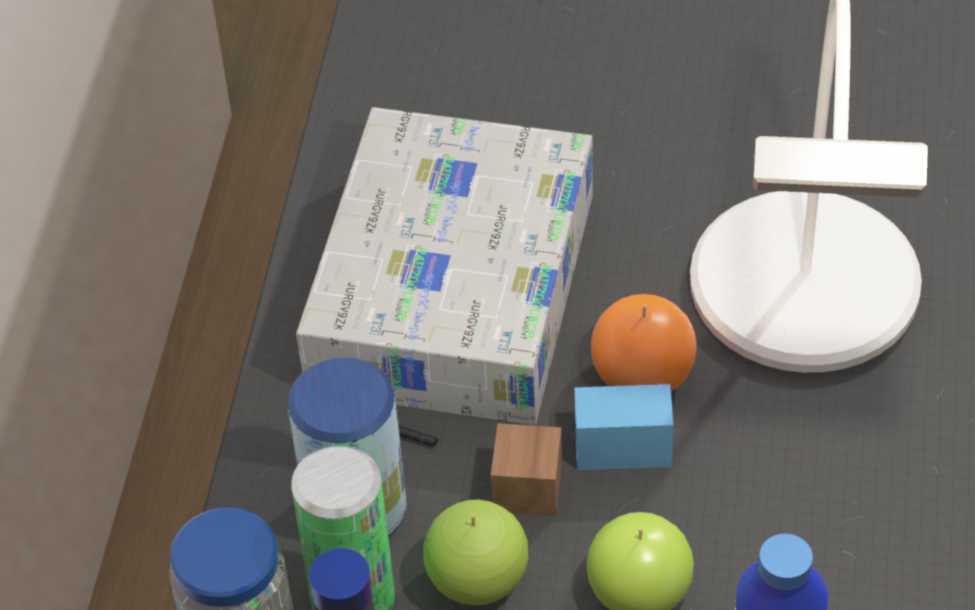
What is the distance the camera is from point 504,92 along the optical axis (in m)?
1.846

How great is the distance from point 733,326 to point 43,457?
98.4 centimetres

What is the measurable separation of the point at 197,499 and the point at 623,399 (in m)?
1.211

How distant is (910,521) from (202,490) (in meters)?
1.294

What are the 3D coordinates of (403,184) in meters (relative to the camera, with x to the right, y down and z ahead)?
(-0.058, -0.083, 1.704)

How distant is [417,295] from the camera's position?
1.640m

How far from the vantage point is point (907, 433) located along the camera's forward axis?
1.631 meters

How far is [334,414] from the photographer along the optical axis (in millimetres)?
1506

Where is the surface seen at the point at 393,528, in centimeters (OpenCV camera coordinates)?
(-6.1, 14.4, 158.9)

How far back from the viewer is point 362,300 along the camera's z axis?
1.639 metres

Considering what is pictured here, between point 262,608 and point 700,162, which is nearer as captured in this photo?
point 262,608

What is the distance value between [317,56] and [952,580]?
175.9cm

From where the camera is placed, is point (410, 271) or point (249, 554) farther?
point (410, 271)

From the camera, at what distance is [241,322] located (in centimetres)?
288.8

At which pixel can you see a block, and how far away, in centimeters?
(624, 427), 158.7 centimeters

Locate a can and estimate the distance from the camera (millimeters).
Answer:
(344, 513), 1447 millimeters

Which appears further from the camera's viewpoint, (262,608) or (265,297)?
(265,297)

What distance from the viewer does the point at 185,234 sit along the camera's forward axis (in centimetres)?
292.4

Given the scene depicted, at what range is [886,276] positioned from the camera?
1695 mm
